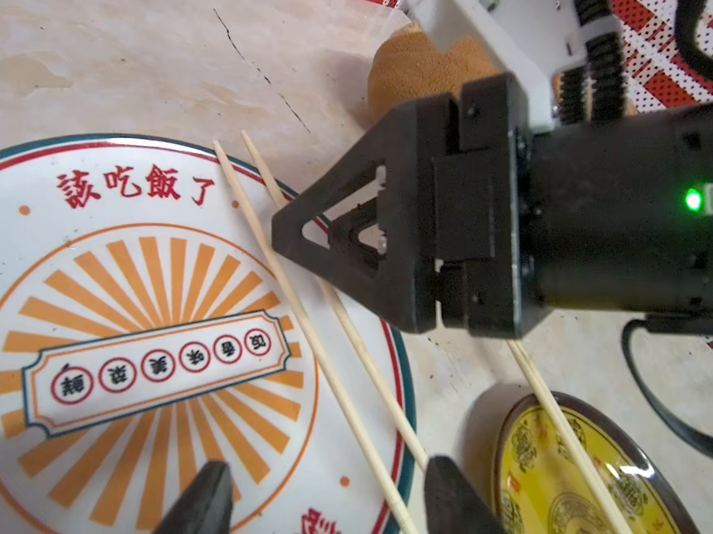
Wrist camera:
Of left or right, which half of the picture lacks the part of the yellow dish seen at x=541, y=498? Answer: left
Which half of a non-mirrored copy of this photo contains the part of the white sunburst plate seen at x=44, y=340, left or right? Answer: left
